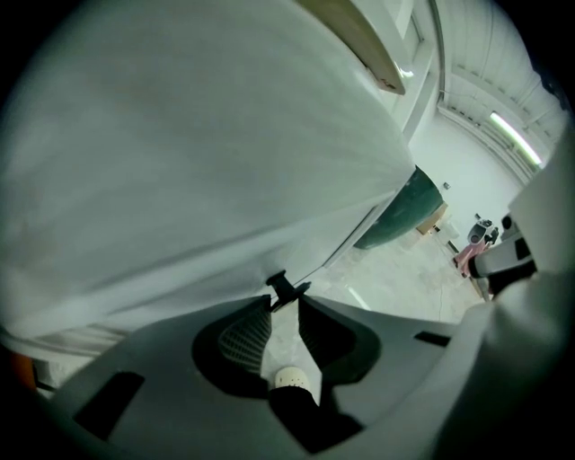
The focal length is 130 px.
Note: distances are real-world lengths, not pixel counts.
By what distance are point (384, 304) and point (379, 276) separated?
0.691 feet

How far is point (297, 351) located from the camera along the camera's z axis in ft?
1.434

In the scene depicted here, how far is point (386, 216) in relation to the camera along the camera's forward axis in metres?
0.638

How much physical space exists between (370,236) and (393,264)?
46.1cm

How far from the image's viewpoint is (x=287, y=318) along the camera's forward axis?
524mm

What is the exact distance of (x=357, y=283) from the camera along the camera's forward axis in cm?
74.8

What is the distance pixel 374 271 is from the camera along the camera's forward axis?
2.793 ft

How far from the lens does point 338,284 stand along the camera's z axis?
0.715 m

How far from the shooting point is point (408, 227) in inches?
24.61

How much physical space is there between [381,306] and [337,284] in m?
0.334

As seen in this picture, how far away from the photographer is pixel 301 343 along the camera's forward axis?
463 millimetres

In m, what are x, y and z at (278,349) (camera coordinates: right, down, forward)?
(-0.029, 0.464, 0.429)

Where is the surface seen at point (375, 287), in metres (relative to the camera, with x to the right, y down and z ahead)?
(0.591, 0.379, 0.754)

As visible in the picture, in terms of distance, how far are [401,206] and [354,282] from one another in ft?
1.660
